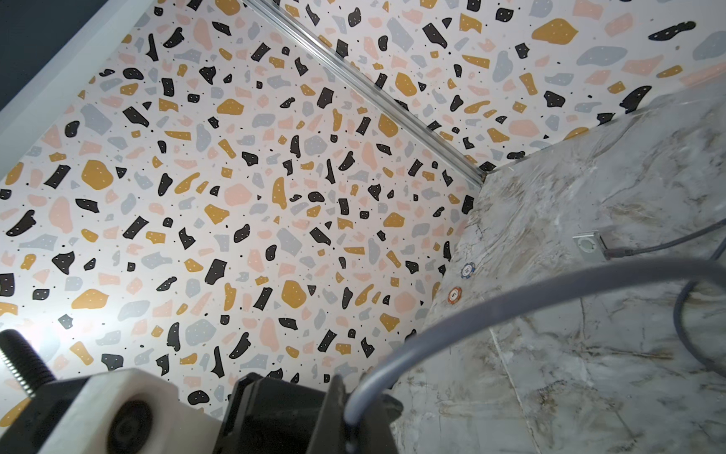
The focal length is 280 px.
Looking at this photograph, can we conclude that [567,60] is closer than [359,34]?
Yes

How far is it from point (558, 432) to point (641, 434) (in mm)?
79

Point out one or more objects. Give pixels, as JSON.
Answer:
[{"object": "grey cable", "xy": [520, 297]}]

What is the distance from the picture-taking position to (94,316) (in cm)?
56.0

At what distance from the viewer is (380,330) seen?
0.73 metres

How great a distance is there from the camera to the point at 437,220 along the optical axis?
0.82 m

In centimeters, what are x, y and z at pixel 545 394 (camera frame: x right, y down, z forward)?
(23.3, 19.9, 36.9)

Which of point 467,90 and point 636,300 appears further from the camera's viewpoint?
point 467,90

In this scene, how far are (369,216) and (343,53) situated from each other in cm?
40.2

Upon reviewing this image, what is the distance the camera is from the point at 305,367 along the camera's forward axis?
0.67 m

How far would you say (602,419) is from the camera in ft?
1.01

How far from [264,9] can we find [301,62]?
0.464 ft

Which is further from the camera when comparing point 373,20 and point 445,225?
point 445,225

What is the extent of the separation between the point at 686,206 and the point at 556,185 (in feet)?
0.69

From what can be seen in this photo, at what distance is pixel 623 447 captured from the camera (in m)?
0.28

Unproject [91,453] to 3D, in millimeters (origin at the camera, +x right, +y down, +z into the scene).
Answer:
(-89, 69, 88)

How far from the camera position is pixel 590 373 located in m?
0.34

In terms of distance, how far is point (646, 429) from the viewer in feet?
0.92
